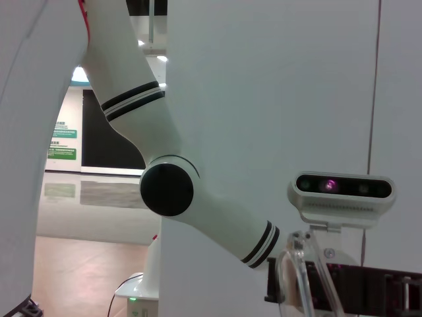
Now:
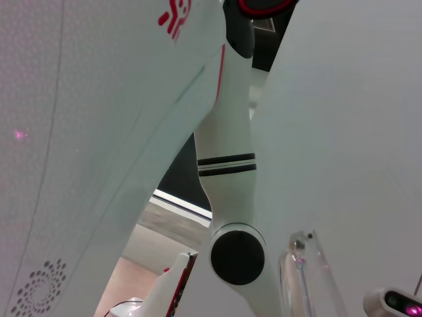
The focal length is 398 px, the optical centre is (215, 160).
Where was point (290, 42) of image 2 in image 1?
out of view
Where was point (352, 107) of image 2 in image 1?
[257, 11]
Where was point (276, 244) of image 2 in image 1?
[230, 169]
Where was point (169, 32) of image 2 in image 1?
out of view
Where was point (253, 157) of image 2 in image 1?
[156, 85]
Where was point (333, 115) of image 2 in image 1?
[242, 25]
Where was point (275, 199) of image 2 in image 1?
[214, 127]
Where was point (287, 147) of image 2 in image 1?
[209, 73]
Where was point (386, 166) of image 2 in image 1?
[306, 57]
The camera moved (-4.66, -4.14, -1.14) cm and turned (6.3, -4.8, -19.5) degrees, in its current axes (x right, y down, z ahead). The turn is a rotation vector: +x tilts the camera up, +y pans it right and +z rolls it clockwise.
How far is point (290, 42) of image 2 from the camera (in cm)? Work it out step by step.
In image 1: out of view, so can't triangulate
Depth by eye ≈ 79.9 cm
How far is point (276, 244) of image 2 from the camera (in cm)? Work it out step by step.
In image 1: (230, 169)
Lens distortion: small
Without the rotation = (230, 169) rotated by (-6.3, 4.8, 19.5) degrees = (252, 223)
Disparity in x = 252 - 276 = -24 px
Pixels from centre = 252 - 215 = 37 px
Depth = (focal length × move right - pixels from centre × move ahead) / disparity = (398 × (-4.66) - 37 × (-1.14)) / (-24) = (-1854.68 - (-42.18)) / (-24) = -1812.5 / (-24) = 75.5 cm
